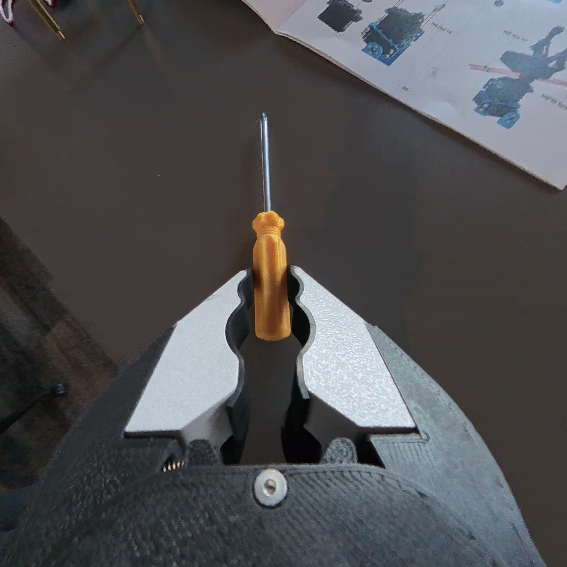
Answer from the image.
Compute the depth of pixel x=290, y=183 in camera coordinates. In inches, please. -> roughly 6.8 inches
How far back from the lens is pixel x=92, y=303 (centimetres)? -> roughly 16.3 centimetres
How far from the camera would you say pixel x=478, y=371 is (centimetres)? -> roughly 13.3 centimetres
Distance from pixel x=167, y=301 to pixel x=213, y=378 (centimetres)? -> roughly 9.9 centimetres
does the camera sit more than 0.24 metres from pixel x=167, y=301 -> no
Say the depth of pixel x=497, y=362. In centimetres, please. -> roughly 13.3 centimetres
